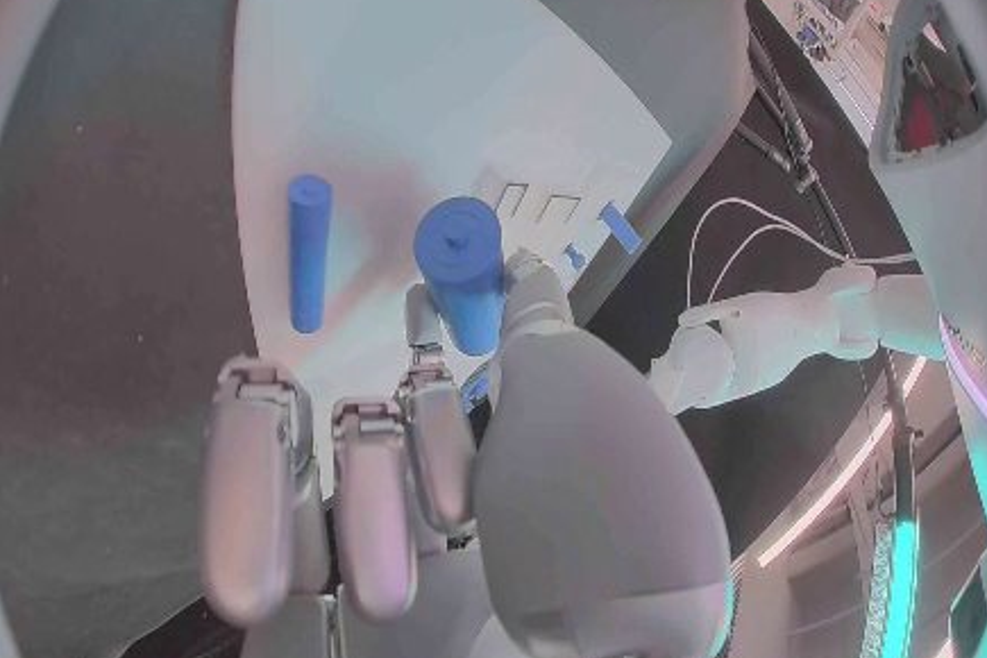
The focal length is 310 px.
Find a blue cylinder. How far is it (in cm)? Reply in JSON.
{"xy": [311, 196], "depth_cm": 7.8}
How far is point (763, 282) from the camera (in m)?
0.586
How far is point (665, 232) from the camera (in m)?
0.661
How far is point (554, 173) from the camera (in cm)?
17.7
